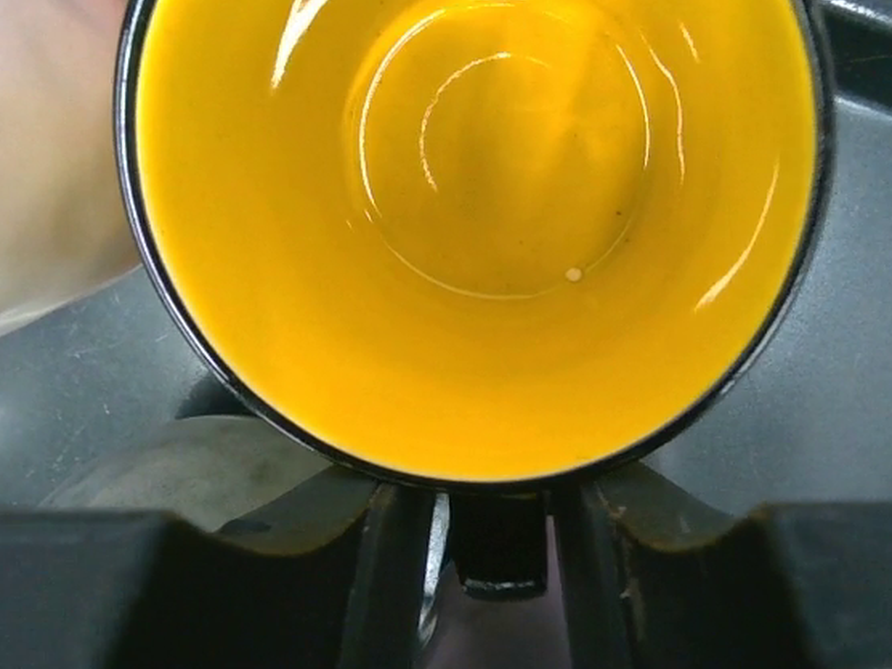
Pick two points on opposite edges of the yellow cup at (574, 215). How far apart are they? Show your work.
True size ~ 9.1 cm
Opposite edges: (130, 215), (817, 215)
Size in the image = 817 - 130 = 687 px
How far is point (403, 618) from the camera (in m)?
0.08
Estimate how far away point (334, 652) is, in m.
0.06
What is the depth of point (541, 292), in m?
0.12
